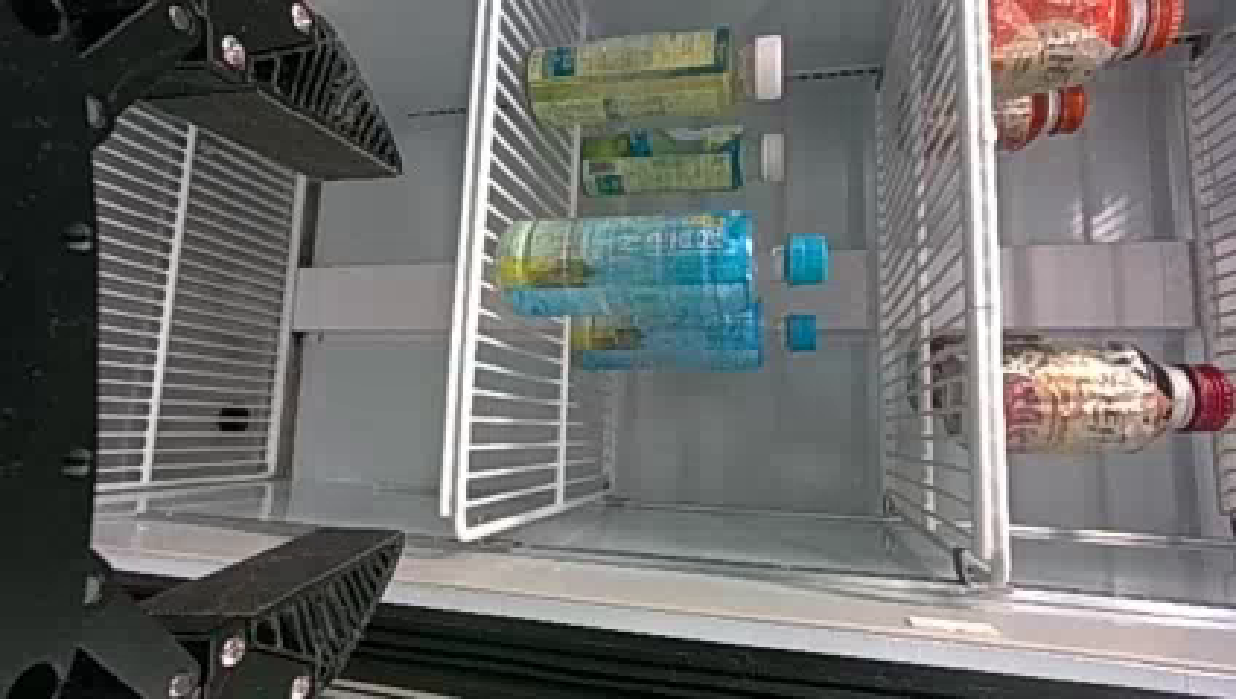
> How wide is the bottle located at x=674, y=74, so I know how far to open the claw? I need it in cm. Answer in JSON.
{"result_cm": 5.1}
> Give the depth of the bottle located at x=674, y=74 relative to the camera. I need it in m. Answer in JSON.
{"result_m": 0.420}
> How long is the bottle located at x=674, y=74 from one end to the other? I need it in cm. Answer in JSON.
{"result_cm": 17.5}
